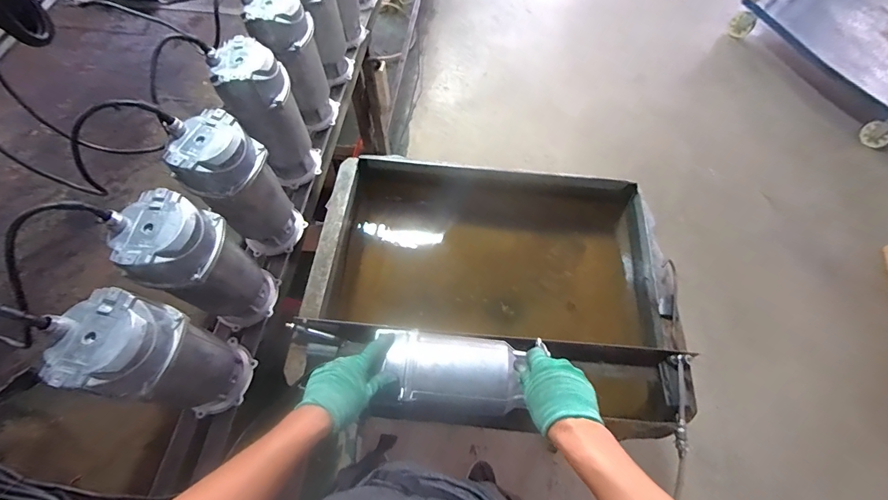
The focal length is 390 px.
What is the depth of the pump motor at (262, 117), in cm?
82.4
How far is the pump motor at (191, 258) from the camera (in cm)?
66.5
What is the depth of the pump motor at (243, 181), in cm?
74.4
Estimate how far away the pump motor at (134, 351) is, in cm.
59.3
